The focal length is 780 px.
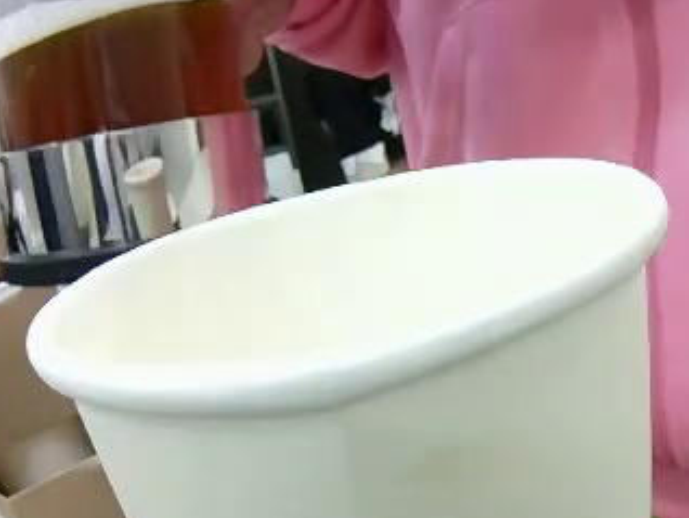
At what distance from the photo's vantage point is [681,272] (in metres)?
0.269

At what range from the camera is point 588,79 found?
284mm

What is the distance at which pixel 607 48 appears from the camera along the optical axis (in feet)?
0.904

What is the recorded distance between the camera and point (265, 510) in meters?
0.070

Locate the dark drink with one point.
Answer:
(111, 66)

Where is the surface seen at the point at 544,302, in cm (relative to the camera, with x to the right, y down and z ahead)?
(1.7, 0.4, 6.7)

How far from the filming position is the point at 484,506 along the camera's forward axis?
0.070 metres

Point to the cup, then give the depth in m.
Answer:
(391,475), 0.067 m

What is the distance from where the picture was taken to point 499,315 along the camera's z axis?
0.213 feet

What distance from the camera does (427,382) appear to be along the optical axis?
0.212 ft

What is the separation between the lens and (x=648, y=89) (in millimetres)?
269

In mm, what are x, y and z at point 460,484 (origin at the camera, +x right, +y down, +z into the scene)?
(10, 20, 69)
